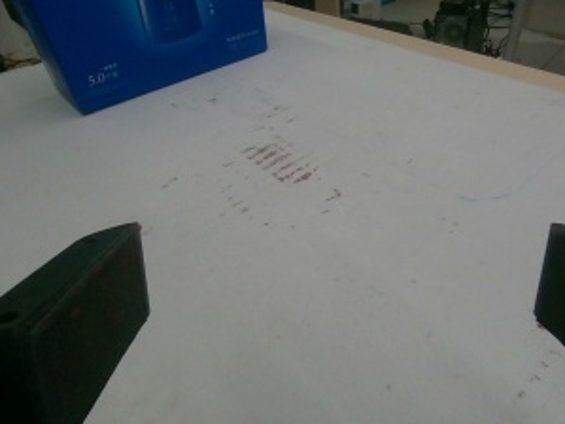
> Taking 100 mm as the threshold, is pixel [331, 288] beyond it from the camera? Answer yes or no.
Yes.
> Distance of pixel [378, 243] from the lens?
25.4 cm.
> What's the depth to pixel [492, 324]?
Estimated at 20.0 cm.
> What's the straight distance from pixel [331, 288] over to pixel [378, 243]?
About 4.5 cm.
